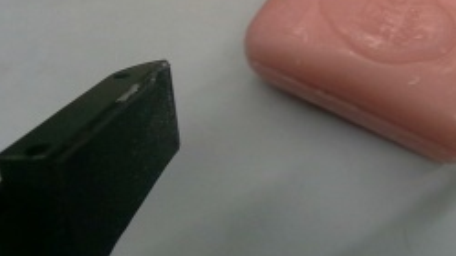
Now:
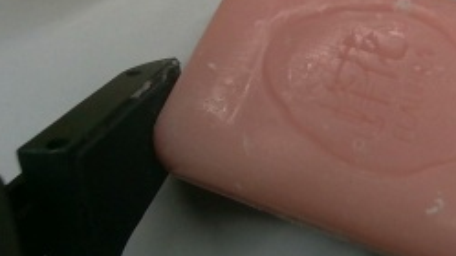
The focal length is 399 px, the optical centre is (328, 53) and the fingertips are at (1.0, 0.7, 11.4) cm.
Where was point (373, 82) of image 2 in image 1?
[385, 14]
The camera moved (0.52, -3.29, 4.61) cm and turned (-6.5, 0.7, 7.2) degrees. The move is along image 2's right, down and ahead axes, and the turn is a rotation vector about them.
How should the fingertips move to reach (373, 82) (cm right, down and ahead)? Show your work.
In image 1: (385, 14)
Lens distortion: small
With the camera's turn undone = (385, 14) rotated by (6.5, -0.7, -7.2) degrees = (373, -39)
Shift in y = -39 - 82 = -121 px
Pixels from centre = -39 - 53 = -92 px
Depth = (focal length · move down - pixels from centre · move ahead) / shift = (399 · (-3.29) - (-92) · 4.61) / (-121) = (-1312.71 - (-424.12)) / (-121) = -888.59 / (-121) = 7.3 cm
Right of the camera = (x - centre x) · depth / focal length = (373 - 328) · 7.3 / 399 = 0.8 cm
Down from the camera = (y - centre y) · depth / focal length = (82 - 53) · 7.3 / 399 = 0.5 cm
From the fingertips = (right, down, depth) - fingertips = (0.8, 0.5, 7.3) - (1.0, 0.7, 11.4) = (-0.2, -0.2, -4.1) cm
If I closed now, would that point be between the fingertips? maybe
